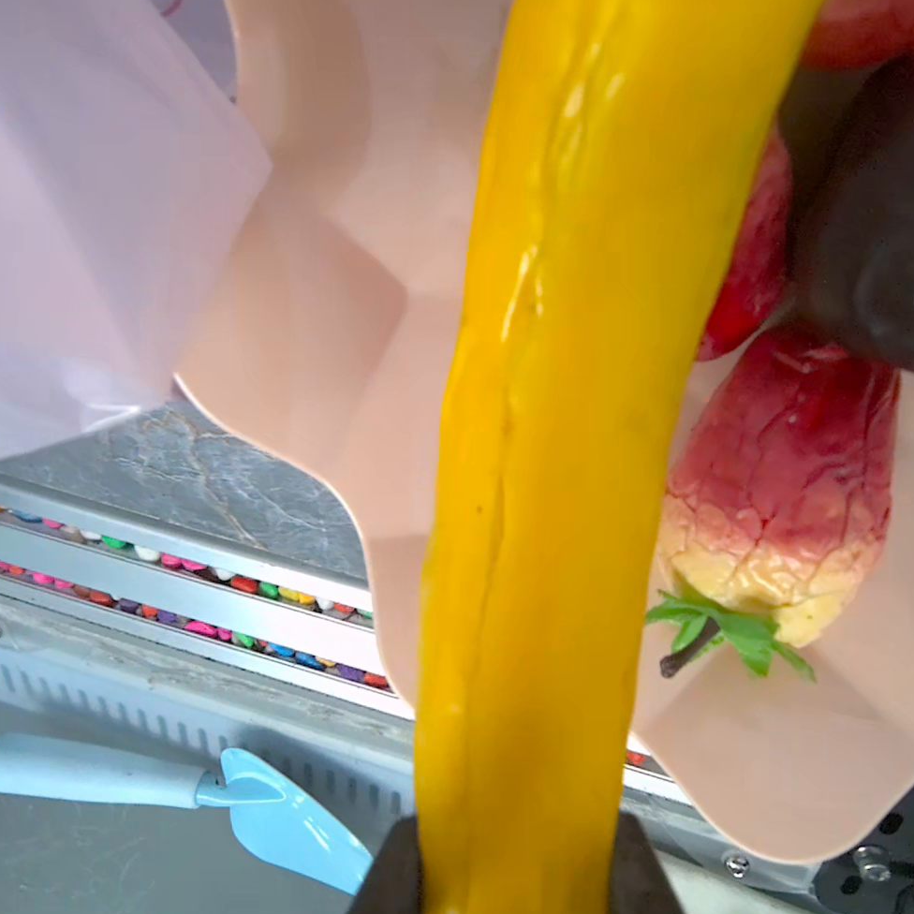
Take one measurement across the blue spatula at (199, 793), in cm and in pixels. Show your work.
Actual span ≈ 18.0 cm
Edge pixels: (0, 737), (355, 838)
Span in pixels = √((355 − 0)² + (838 − 737)²) = 369 px
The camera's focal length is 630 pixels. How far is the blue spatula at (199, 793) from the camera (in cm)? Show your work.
Distance = focal length × actual span / span in pixels = 630 × 18.0 / 369 = 30.7 cm
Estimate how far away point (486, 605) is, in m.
0.077
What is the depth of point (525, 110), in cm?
6.8
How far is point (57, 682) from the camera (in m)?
0.310
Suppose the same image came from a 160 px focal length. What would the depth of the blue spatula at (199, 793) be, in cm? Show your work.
Distance = focal length × actual span / span in pixels = 160 × 18.0 / 369 = 7.8 cm
